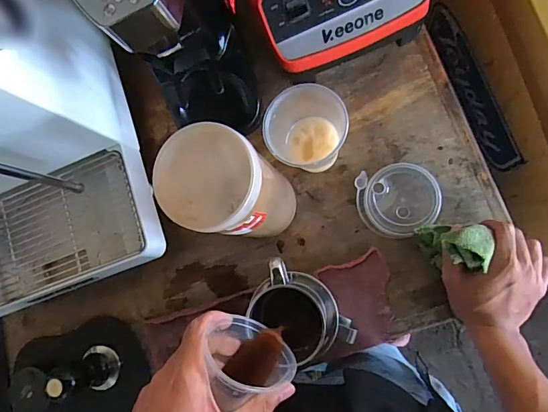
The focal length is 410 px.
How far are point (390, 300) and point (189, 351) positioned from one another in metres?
0.28

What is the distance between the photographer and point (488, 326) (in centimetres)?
42.2

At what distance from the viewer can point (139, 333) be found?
557mm

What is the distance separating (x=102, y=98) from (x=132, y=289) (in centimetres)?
25.5

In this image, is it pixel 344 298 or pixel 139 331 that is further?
pixel 139 331

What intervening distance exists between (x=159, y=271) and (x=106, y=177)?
14.3 cm

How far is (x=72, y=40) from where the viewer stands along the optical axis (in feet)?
1.60

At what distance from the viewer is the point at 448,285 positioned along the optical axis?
0.45 metres

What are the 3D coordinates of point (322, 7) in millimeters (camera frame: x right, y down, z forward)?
(51, -208, 434)

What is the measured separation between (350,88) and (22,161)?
16.00 inches

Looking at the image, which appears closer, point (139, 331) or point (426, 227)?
point (426, 227)

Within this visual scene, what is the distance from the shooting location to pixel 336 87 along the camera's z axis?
54.0cm

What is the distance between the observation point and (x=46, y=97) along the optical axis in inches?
15.81

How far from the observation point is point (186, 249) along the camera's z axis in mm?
556

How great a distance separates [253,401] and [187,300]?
276 millimetres

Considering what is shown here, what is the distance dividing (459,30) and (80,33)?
558 mm

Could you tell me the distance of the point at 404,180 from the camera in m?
0.49

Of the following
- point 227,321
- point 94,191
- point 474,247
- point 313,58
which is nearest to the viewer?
point 227,321

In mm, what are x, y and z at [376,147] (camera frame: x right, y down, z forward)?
(129, -73, 522)

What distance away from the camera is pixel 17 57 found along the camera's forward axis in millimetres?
373

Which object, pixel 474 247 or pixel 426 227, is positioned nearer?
pixel 474 247

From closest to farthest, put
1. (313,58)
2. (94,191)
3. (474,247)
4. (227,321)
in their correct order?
1. (227,321)
2. (474,247)
3. (313,58)
4. (94,191)

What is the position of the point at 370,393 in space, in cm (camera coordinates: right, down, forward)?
(8.9, 17.2, 37.9)
